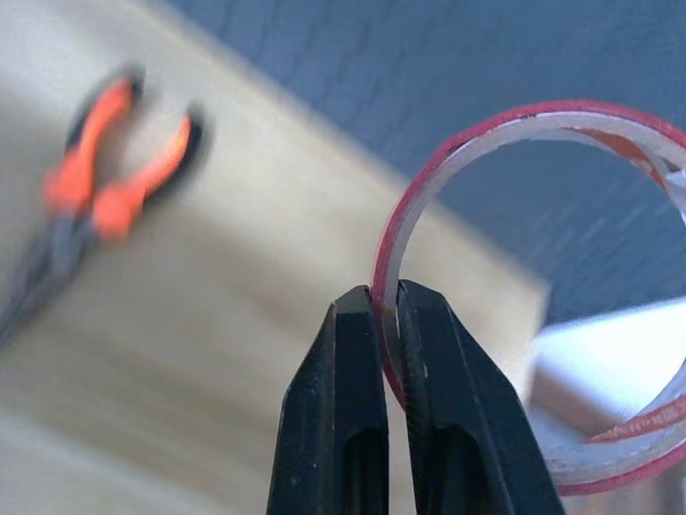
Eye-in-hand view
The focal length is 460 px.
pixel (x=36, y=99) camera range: 23.5cm.
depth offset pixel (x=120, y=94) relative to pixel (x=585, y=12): 5.9cm.
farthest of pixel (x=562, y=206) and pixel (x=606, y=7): Pixel (x=562, y=206).
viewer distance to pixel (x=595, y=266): 34.2cm.
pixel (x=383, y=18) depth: 23.4cm.
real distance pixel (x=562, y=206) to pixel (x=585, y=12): 13.3cm.
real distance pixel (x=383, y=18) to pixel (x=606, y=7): 10.3cm.
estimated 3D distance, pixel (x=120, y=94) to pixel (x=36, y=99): 4.2cm.
